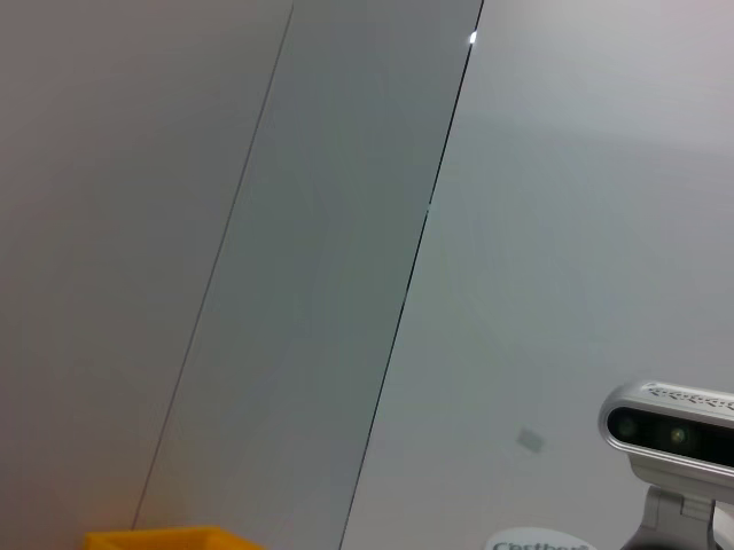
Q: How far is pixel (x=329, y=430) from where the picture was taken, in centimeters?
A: 80.1 cm
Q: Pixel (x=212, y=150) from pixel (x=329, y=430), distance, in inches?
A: 15.1 in
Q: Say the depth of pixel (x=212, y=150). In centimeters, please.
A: 54.5 cm
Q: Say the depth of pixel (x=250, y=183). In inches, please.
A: 23.4 in
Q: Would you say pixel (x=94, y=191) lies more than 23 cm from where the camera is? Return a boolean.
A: True
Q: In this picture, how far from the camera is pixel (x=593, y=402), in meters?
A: 0.822 m
